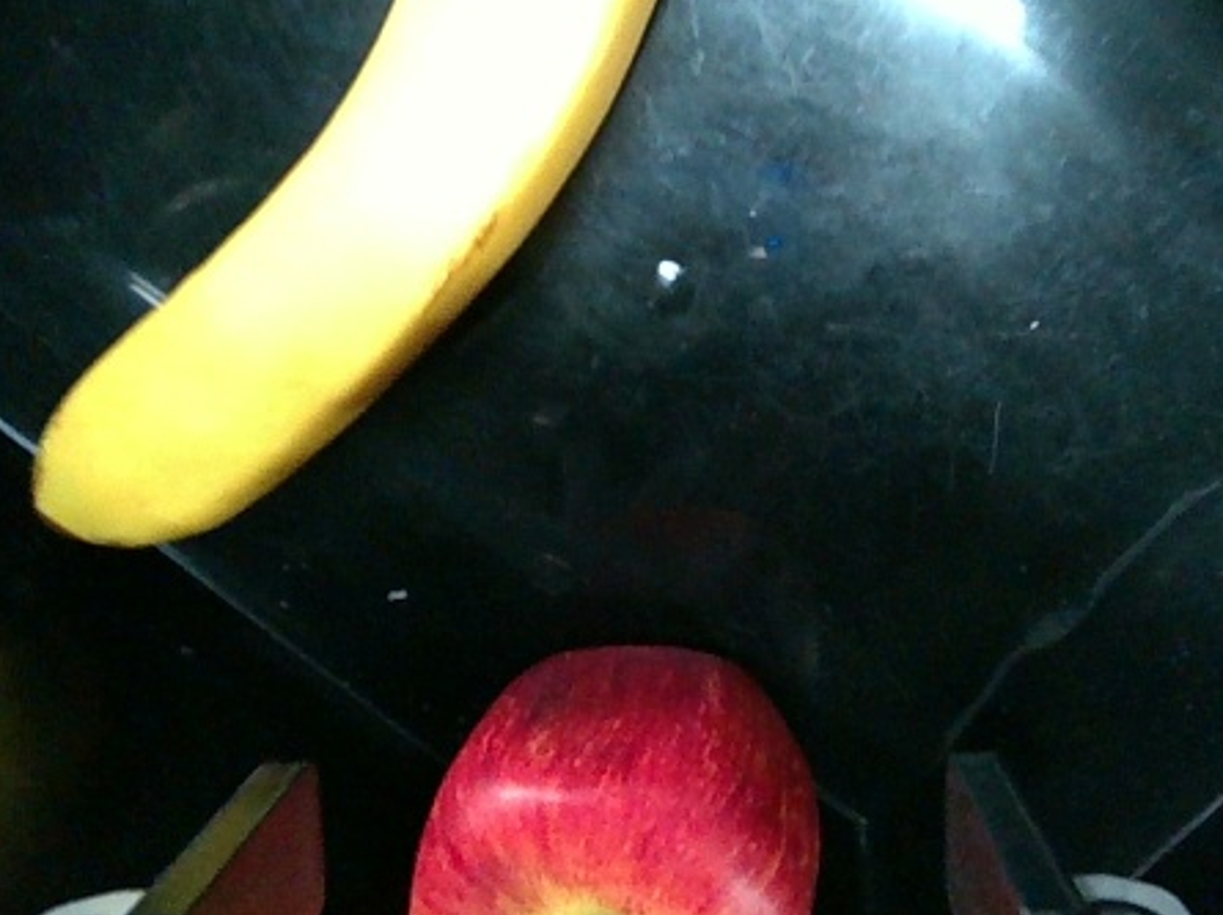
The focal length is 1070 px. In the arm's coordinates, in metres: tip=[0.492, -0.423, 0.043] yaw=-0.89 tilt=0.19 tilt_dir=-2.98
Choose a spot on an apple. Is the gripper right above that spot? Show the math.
Apple: at (622, 833)
Spot straight below the gripper: (639, 782)
Error right in the image ≈ 0.000 m
Error up in the image ≈ -0.002 m
Image right, in the arm's axes = (cos(yaw), sin(yaw)) = (cos(-0.89), sin(-0.89)) = (0.629, -0.777)
Image up, in the arm's axes = (-sin(yaw), cos(yaw)) = (0.777, 0.629)
Move = error right × image right + error up × image up = 0.000 × (0.629, -0.777) + (-0.002) × (0.777, 0.629) = (-0.002, -0.001) m
New position = tip + move = (0.492, -0.423) + (-0.002, -0.001) = (0.490, -0.424) m
Distance to move = √((-0.002)² + (-0.001)²) = 0.002 m
Lined up (within 0.02 m)? 0.002 < 0.02, so yes
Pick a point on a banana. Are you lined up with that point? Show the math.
Banana: at (474, 105)
Spot straight below the gripper: (639, 782)
Error right in the image ≈ -0.022 m
Error up in the image ≈ 0.101 m
Image right, in the arm's axes = (cos(yaw), sin(yaw)) = (cos(-0.89), sin(-0.89)) = (0.629, -0.777)
Image up, in the arm's axes = (-sin(yaw), cos(yaw)) = (0.777, 0.629)
Move = error right × image right + error up × image up = -0.022 × (0.629, -0.777) + 0.101 × (0.777, 0.629) = (0.065, 0.081) m
New position = tip + move = (0.492, -0.423) + (0.065, 0.081) = (0.557, -0.342) m
Distance to move = √(0.065² + 0.081²) = 0.104 m
Lined up (within 0.02 m)? 0.104 ≥ 0.02, so no
